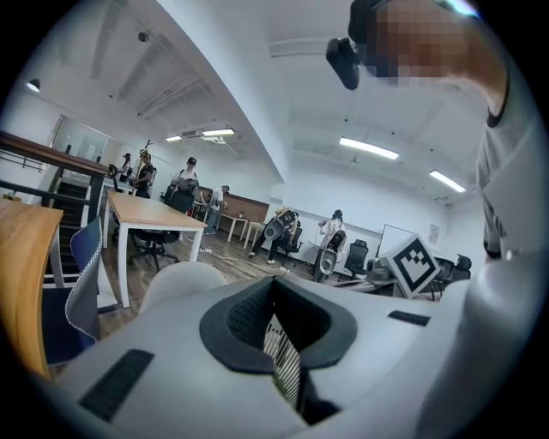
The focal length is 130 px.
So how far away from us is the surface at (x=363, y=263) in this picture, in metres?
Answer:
2.638
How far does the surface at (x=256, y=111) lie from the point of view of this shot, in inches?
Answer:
54.8
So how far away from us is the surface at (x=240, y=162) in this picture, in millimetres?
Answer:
4083
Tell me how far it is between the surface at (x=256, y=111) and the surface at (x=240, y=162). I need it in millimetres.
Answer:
2864
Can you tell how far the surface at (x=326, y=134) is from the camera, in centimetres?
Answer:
246.8
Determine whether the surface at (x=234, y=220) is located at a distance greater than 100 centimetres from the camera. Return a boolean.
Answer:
true
